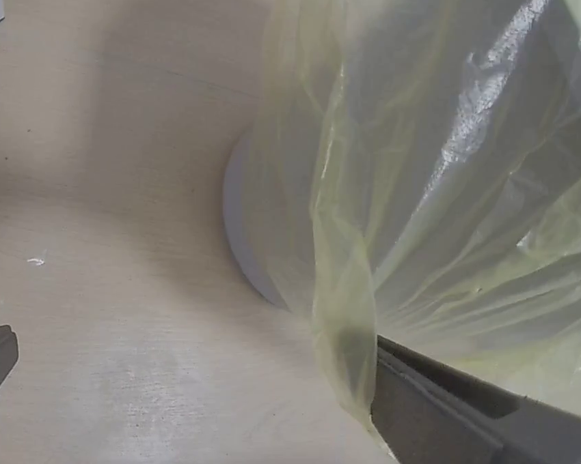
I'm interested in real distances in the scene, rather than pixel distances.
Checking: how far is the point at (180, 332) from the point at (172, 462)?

About 97 mm

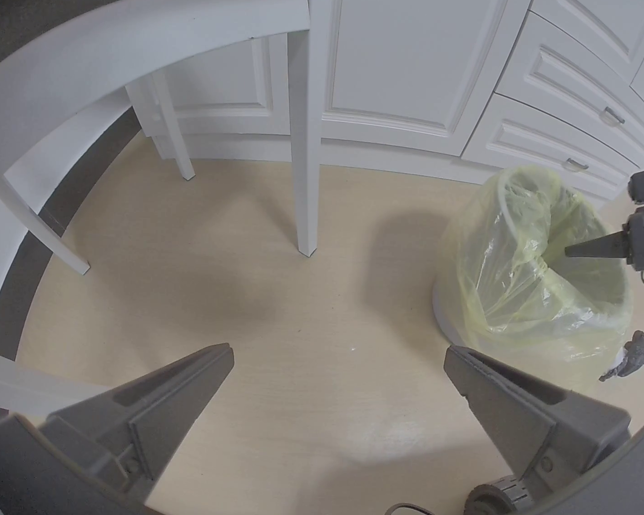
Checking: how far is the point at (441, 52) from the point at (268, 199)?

About 451 mm

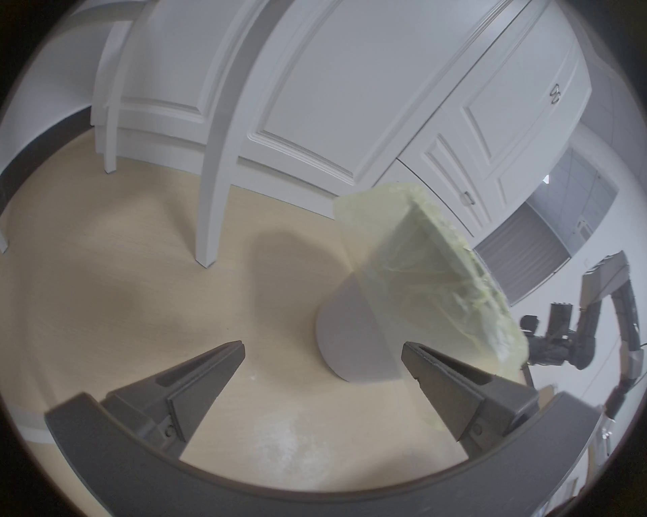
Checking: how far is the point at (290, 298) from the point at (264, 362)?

About 115 mm

